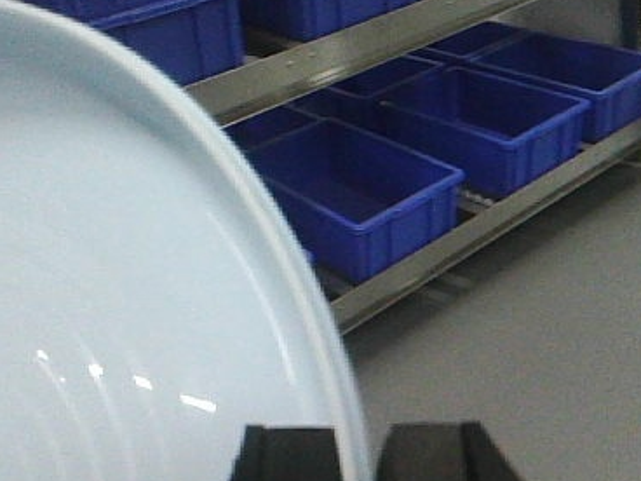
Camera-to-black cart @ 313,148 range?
This image doesn't seem to have a black cart in it.

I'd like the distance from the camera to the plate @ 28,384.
The camera is 6.8 inches from the plate @ 28,384.

